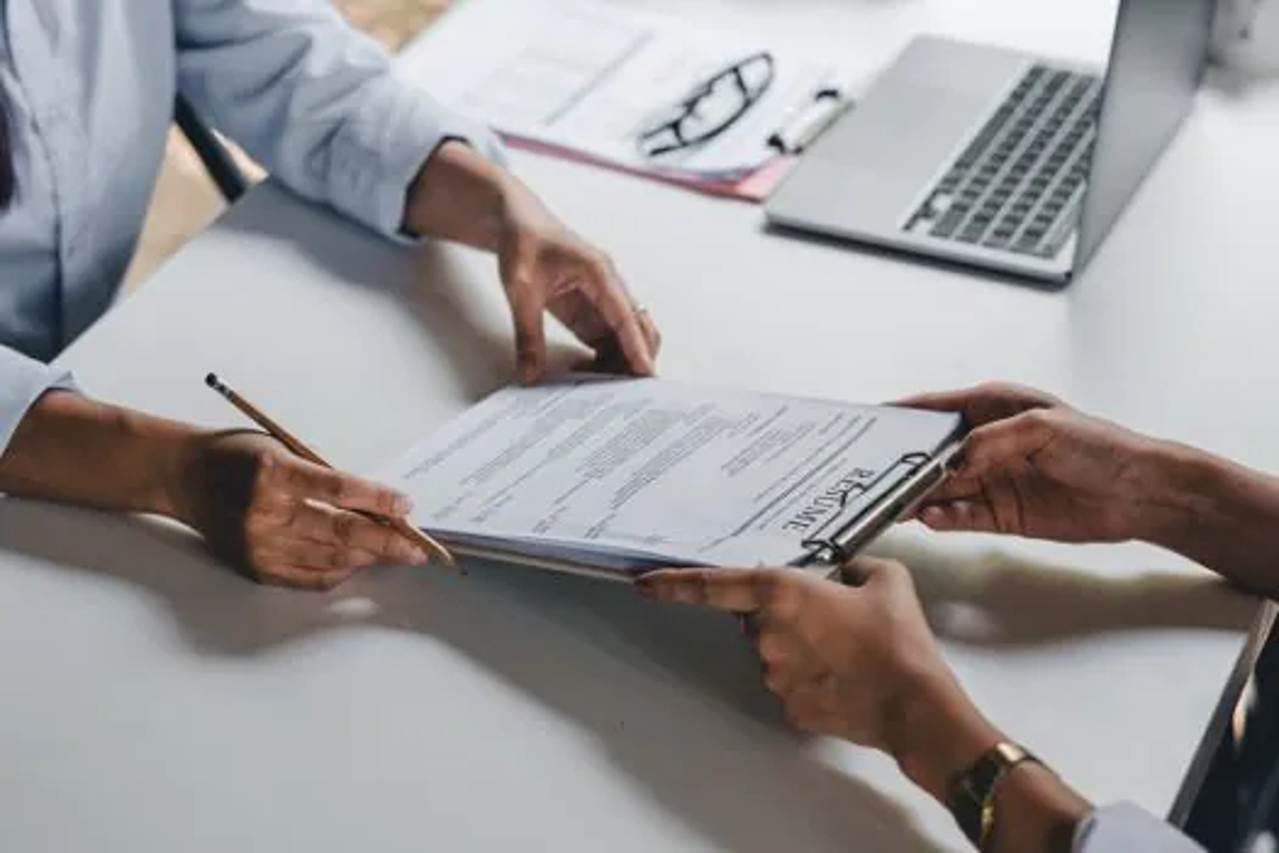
Query: Checking: how far is the document on desk at (661, 471) from my camera right now?
Result: 147 centimetres
Query: For this image, determine the depth of the eyeglasses at (710, 108).
Result: 183 centimetres
Query: Would you say the pencil at (320, 461) or the laptop keyboard at (1019, 169) is farther from the camera?
Result: The laptop keyboard
Query: Estimate the distance between the camera and the spot at pixel (802, 600).
Result: 137 centimetres
Query: I'd like to know the distance between the clipboard at (819, 547) and the eyeglasses at (710, 108).
Result: 51 centimetres
Query: What distance separates the clipboard at (819, 547) from the camera?
Result: 139 centimetres
Query: From the camera, how far is the spot at pixel (829, 352)?
Result: 161 centimetres
Query: What is the true 3D distance from the document on desk at (661, 471) to the pencil at (320, 461)?
Result: 18 centimetres
